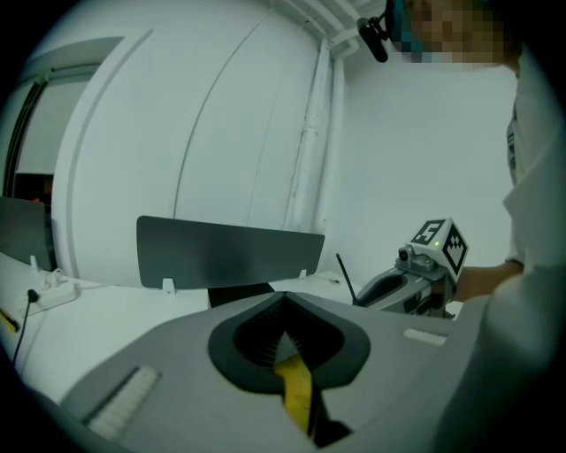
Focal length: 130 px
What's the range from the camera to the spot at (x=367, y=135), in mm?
Depth: 718 mm.
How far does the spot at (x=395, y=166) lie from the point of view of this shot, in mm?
Roughly 604 mm from the viewpoint.
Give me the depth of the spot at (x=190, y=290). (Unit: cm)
Estimated at 39.0 cm.
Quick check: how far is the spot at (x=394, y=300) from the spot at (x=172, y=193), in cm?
64.0 cm
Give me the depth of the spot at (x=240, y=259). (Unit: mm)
It's roughly 471 mm from the lens.
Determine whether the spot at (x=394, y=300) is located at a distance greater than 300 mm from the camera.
No
